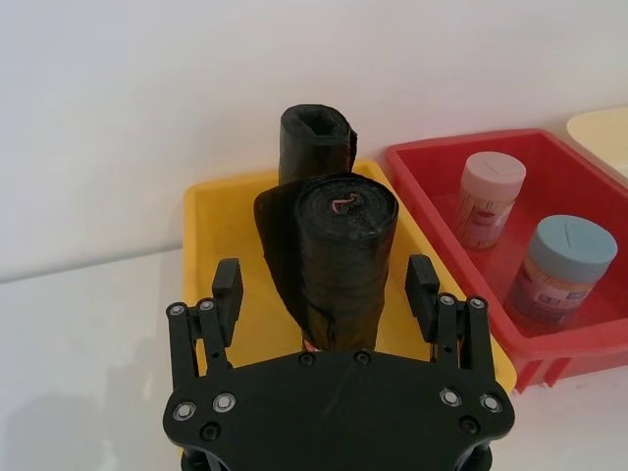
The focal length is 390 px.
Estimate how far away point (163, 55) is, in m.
0.296
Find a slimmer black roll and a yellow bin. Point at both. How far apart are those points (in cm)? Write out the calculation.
Slimmer black roll: pixel (337, 220), depth ≈ 16.4 cm
Yellow bin: pixel (221, 231), depth ≈ 38.2 cm
Gap across the image ≈ 10.1 cm
Depth gap = 38.2 - 16.4 = 21.8 cm
Distance = √(gap across the image² + depth gap²) = √(10.1² + 21.8²) = 24.0 cm
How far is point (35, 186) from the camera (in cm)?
33.8
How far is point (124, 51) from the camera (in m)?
0.288
